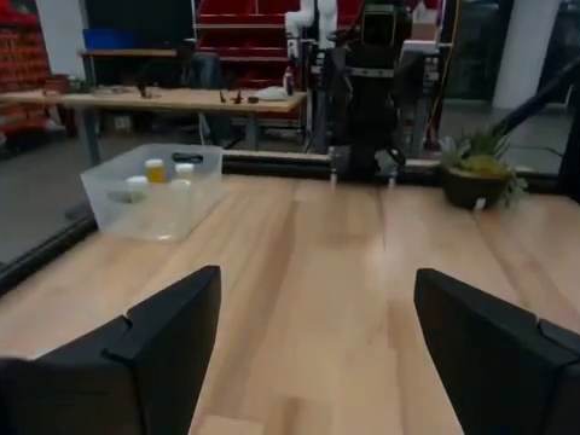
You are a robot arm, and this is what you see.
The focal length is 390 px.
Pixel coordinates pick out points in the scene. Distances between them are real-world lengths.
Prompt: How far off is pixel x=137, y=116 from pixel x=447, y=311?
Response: 5.04 meters

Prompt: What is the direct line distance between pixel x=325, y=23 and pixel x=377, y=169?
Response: 1.74 meters

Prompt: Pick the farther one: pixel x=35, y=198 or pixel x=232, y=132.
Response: pixel x=232, y=132

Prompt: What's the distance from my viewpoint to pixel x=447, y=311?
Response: 0.09 meters

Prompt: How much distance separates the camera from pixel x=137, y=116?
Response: 4.62 meters

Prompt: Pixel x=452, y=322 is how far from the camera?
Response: 0.09 meters

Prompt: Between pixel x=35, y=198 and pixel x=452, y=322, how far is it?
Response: 3.32 meters

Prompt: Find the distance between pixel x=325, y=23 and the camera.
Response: 2.17 meters

